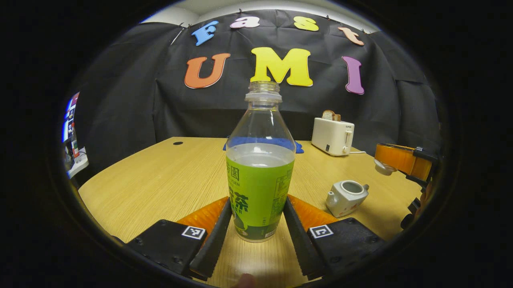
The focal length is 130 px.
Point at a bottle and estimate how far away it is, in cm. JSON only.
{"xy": [261, 146], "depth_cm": 9.2}
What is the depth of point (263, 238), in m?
0.115
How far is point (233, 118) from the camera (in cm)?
63.8
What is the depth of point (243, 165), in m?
0.091
